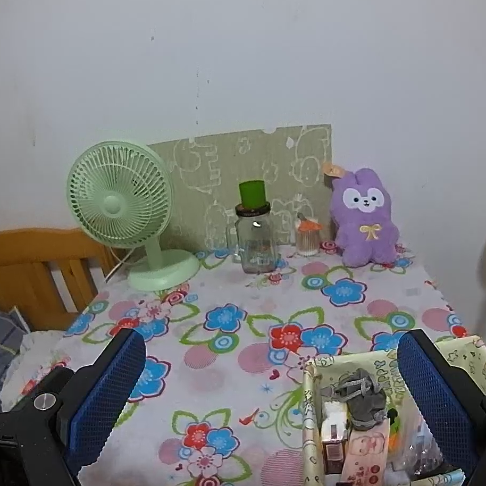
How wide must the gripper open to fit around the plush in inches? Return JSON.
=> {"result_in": 4.8}
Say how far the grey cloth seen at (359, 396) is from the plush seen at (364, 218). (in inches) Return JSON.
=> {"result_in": 17.7}
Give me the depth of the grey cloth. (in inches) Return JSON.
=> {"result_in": 10.2}
